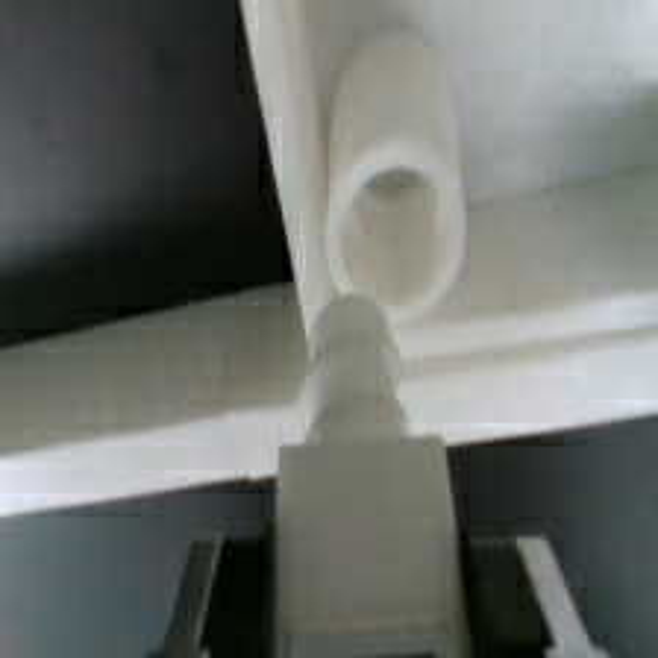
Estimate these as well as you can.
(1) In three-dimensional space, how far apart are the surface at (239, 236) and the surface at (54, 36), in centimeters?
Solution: About 5.9 centimeters.
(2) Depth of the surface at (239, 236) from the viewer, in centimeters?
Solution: About 15.2 centimeters.
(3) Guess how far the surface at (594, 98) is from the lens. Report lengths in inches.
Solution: About 4.9 inches.
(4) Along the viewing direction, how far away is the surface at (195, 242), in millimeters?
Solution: About 154 millimeters.
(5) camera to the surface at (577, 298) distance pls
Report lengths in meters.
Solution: About 0.122 meters.
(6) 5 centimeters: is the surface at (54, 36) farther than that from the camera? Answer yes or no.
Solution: Yes.
